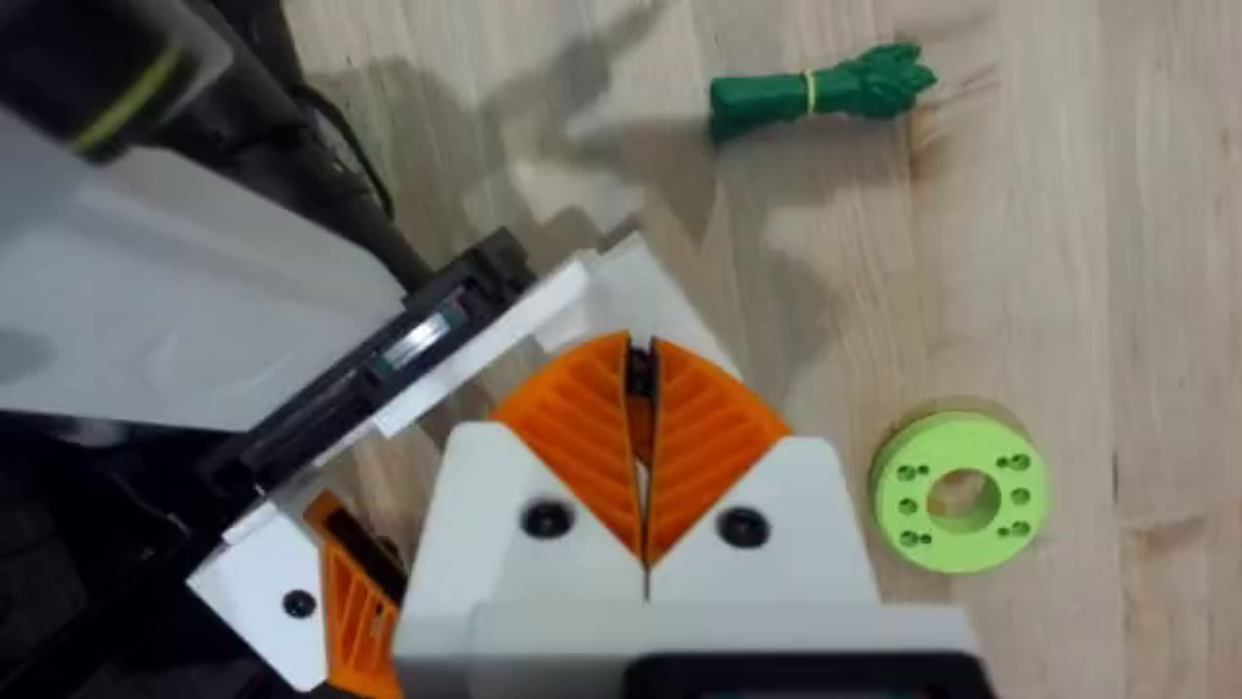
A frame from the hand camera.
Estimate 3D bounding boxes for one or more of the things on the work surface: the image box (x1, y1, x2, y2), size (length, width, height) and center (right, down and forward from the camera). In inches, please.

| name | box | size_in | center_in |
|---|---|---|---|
| green zip tie bundle | [710, 43, 937, 144] | [4.0, 1.2, 0.9] | [3.6, -4.8, 13.1] |
| lime green plastic disc | [871, 412, 1048, 573] | [3.5, 3.4, 0.9] | [7.1, 2.9, 15.0] |

